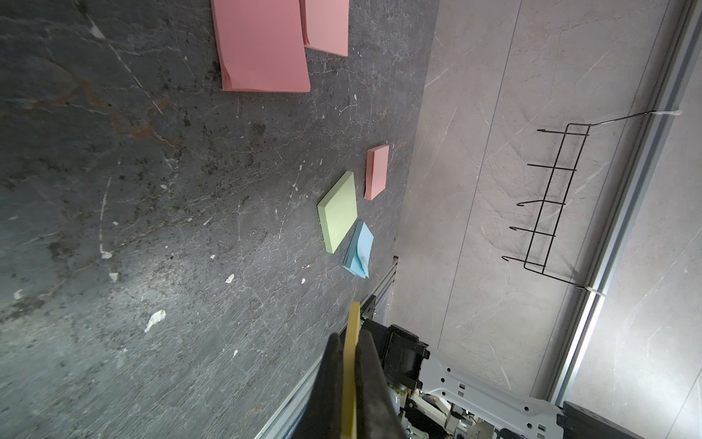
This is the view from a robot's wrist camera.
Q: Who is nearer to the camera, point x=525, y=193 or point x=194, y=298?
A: point x=194, y=298
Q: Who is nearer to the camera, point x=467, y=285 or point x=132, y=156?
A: point x=132, y=156
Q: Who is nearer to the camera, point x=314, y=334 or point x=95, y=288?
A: point x=95, y=288
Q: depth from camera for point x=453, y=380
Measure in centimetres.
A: 38.9 cm
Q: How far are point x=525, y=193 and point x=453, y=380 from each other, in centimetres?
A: 46.8 cm
